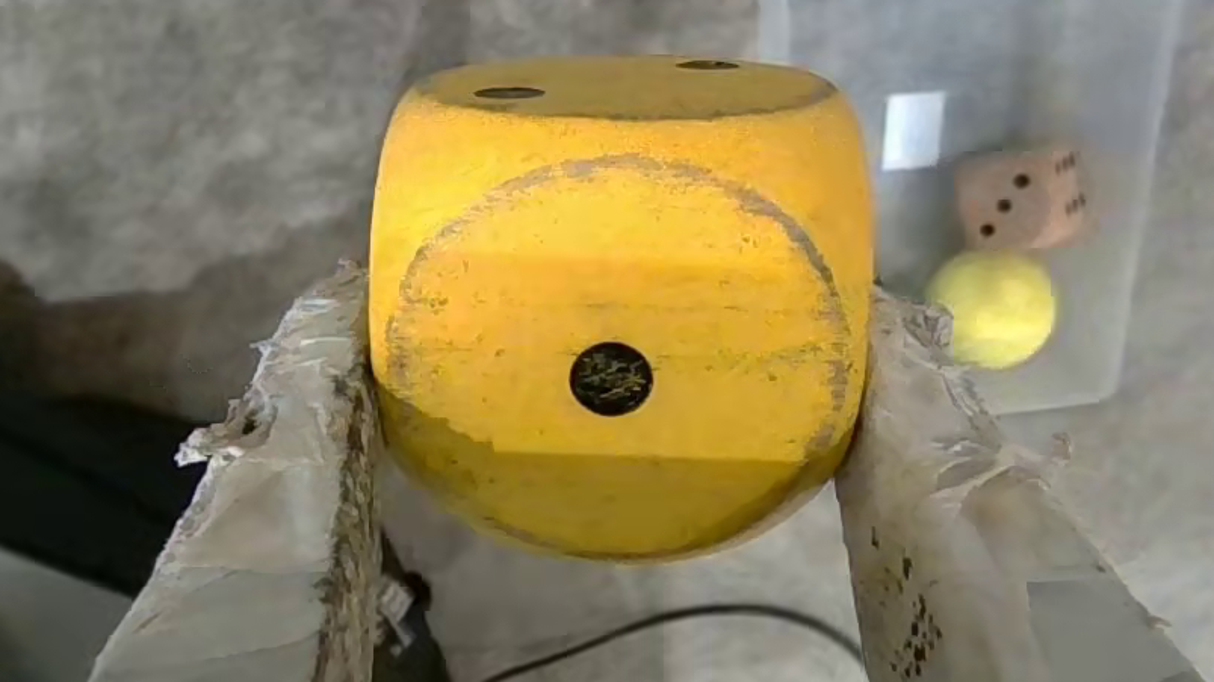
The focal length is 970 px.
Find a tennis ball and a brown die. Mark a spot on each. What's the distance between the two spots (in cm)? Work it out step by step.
Tennis ball: at (992, 306), depth ~ 51.6 cm
Brown die: at (1021, 195), depth ~ 49.3 cm
Difference in the image plane ~ 5.5 cm
Depth difference = 51.6 - 49.3 = 2.3 cm
Straight-line distance = sqrt(difference in the image plane**2 + depth difference**2) = sqrt(5.5**2 + 2.3**2) = 6.0 cm
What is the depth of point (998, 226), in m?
0.50
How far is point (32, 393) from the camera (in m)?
0.58
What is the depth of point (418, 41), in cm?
50.1
